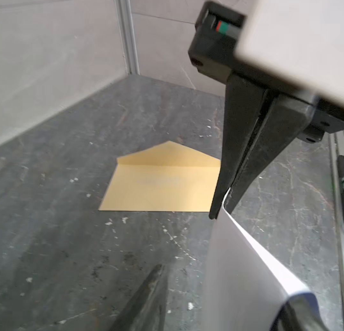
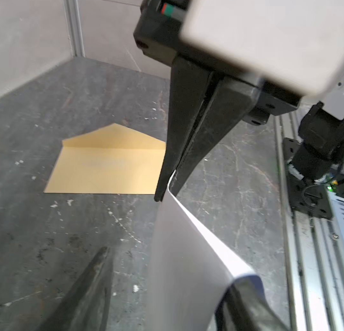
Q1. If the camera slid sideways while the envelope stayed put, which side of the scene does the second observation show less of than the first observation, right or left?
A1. Left.

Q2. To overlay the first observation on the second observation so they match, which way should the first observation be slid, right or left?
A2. Left.

